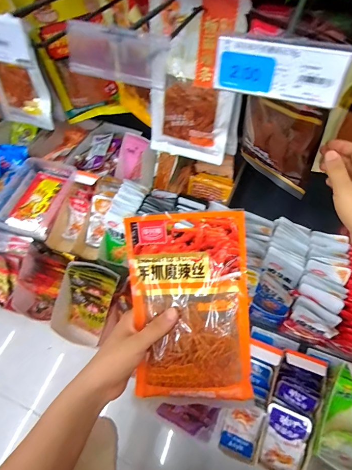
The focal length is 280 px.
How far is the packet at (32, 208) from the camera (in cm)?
71.9
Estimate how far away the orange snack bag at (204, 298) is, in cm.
34.9
